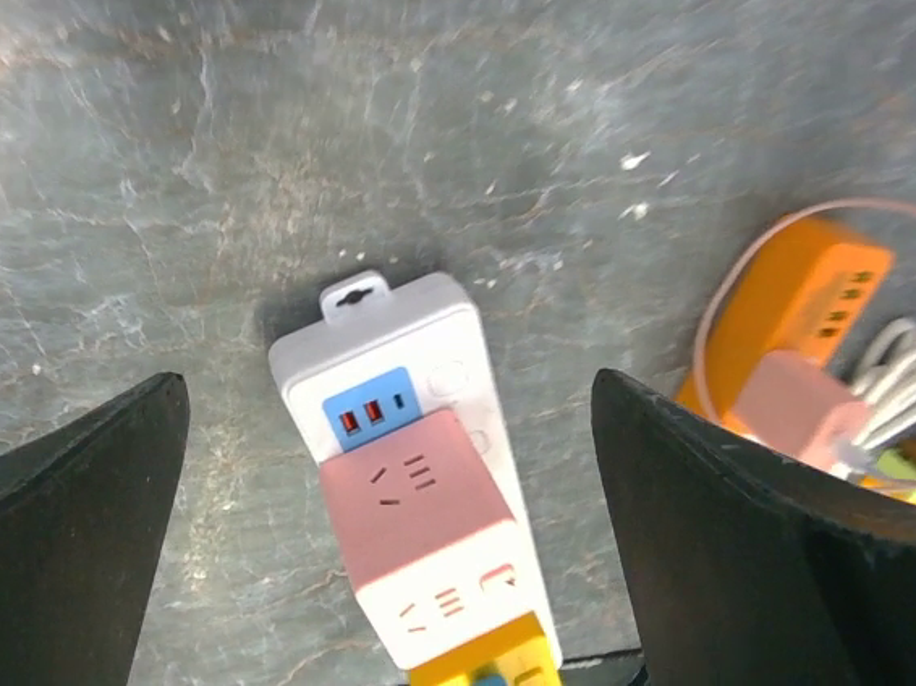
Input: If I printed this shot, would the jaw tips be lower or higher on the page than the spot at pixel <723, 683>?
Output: Higher.
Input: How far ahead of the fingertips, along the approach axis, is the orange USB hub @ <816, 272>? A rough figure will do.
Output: 127 millimeters.
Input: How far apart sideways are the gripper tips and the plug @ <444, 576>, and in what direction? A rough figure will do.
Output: 18 millimeters right.
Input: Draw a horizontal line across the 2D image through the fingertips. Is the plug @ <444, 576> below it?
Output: Yes.
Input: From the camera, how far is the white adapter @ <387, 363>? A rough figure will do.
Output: 256 millimeters.
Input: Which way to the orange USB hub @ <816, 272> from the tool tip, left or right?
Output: Right.
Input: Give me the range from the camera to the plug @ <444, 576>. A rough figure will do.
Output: 235 millimeters.
